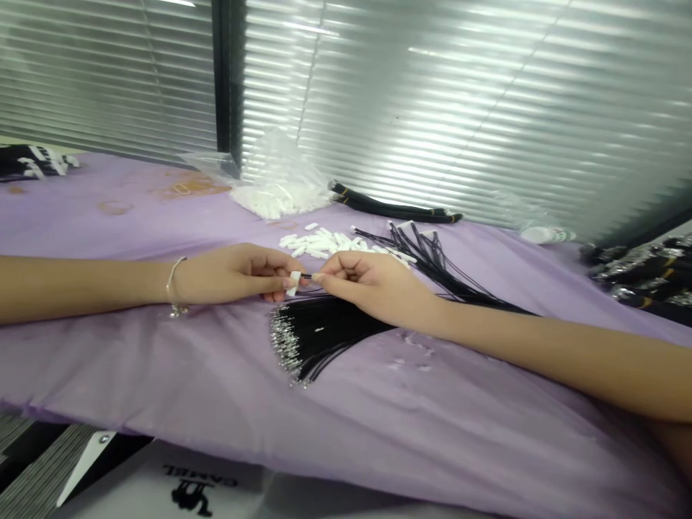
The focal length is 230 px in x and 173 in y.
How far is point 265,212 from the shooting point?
382 mm

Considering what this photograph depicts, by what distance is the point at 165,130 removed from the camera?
503 millimetres

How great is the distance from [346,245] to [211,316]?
0.740 feet

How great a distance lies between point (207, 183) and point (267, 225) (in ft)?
0.877

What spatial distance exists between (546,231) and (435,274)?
0.423m

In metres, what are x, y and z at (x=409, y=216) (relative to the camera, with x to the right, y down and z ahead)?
(0.142, -0.135, 0.570)

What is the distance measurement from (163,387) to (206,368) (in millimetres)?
26

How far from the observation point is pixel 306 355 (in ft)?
0.554

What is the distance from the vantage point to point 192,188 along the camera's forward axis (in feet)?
1.366

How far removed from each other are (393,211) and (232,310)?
0.477m

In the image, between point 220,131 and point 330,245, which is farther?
point 220,131

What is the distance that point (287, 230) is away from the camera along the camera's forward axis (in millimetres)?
349

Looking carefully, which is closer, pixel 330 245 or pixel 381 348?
pixel 381 348

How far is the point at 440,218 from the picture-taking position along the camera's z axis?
59.8 centimetres

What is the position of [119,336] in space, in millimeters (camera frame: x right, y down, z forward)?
(-162, 74, 136)

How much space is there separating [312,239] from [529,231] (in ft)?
1.757

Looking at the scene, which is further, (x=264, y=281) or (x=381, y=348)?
(x=381, y=348)

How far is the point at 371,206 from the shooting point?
0.540 m

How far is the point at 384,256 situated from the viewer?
0.198 metres

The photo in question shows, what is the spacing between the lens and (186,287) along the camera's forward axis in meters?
0.147

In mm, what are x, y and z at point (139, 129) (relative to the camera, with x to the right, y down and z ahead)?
(-539, -459, 503)

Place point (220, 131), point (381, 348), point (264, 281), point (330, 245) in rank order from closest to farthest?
point (264, 281) → point (381, 348) → point (330, 245) → point (220, 131)

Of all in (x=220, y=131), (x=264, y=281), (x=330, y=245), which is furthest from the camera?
(x=220, y=131)
